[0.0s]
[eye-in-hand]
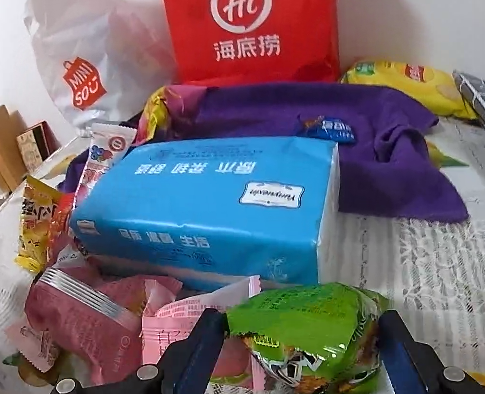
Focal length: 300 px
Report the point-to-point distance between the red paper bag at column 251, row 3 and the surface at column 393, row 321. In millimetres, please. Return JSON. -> {"answer_mm": 378}
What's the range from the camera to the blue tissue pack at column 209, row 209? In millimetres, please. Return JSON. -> {"answer_mm": 135}
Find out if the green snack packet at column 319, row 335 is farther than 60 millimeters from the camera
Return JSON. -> {"answer": true}
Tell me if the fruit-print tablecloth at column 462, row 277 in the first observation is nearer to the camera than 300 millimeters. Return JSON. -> {"answer": true}
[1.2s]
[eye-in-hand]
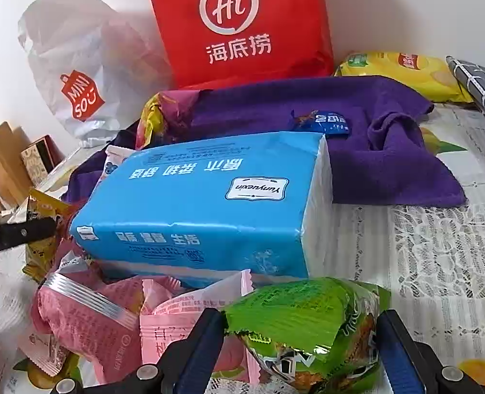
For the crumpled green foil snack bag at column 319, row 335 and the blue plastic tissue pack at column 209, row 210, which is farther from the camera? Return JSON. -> {"answer": "blue plastic tissue pack"}
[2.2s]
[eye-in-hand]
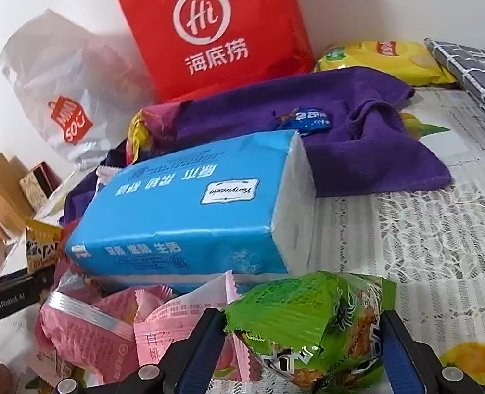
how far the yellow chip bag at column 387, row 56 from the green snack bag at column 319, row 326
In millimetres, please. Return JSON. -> {"answer_mm": 374}
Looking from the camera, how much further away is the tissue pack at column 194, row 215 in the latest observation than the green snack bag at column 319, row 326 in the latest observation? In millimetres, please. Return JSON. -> {"answer_mm": 53}
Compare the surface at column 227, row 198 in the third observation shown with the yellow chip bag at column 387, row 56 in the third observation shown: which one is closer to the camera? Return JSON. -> {"answer": "surface at column 227, row 198 in the third observation shown"}
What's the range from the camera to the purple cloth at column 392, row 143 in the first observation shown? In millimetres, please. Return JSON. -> {"answer_mm": 202}
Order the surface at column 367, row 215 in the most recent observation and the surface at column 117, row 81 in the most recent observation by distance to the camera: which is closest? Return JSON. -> {"answer": "surface at column 367, row 215 in the most recent observation"}
